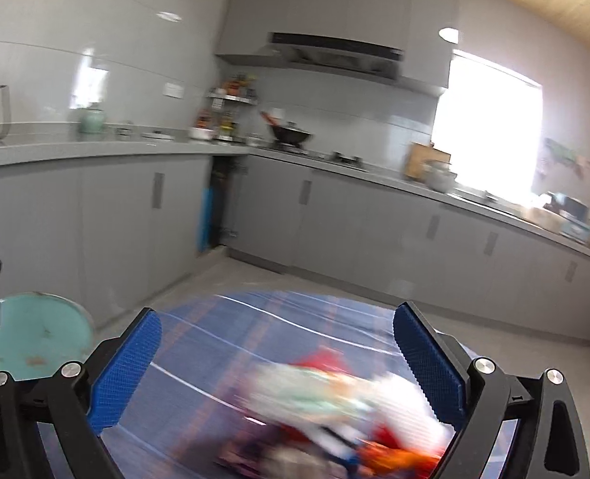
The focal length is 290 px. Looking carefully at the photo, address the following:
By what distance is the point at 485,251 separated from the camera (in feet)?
5.341

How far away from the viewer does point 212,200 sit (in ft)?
6.409

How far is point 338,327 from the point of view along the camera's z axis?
45.9 cm

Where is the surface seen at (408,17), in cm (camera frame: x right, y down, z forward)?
(85.7, -156.9, 153.5)

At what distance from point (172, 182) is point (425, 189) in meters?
1.407

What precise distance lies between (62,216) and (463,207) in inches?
77.99

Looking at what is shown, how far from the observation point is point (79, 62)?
3.121ft

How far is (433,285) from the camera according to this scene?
5.849ft

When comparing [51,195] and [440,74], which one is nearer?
[51,195]

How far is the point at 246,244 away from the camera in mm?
2034

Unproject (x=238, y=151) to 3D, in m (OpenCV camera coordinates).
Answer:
(-0.346, -0.536, 1.718)

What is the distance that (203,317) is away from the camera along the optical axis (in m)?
0.401

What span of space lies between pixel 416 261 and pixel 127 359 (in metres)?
1.892

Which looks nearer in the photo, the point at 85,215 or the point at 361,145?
the point at 85,215

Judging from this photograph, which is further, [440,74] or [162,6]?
[440,74]

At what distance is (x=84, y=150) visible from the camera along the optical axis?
67.5cm

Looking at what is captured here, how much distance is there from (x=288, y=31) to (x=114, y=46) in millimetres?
1265

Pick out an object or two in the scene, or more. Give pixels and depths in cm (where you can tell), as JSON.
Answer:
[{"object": "cloth", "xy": [230, 333], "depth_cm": 38.7}, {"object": "bin", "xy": [36, 342]}, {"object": "wok", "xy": [289, 133], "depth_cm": 193.7}]
